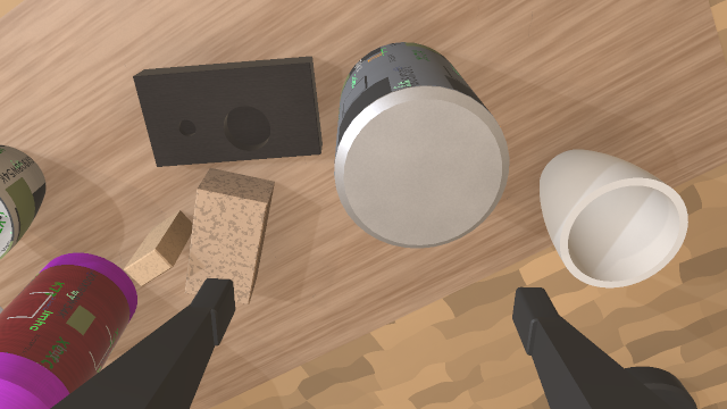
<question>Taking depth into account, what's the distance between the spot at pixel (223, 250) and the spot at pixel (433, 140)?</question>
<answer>approximately 167 mm</answer>
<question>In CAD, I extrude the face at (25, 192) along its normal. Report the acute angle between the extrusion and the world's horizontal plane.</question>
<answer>approximately 8 degrees</answer>
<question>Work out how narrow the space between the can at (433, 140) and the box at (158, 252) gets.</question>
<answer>approximately 121 mm</answer>
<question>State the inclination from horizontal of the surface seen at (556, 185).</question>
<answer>approximately 82 degrees</answer>
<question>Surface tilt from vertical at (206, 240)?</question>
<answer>approximately 90 degrees</answer>
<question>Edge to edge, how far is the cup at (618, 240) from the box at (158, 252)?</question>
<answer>approximately 216 mm</answer>
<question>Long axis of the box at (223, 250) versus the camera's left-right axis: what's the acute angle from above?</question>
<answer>approximately 76 degrees</answer>
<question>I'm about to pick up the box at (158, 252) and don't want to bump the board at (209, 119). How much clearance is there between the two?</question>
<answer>approximately 37 mm</answer>
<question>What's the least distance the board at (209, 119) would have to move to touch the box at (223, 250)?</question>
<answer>approximately 10 mm</answer>
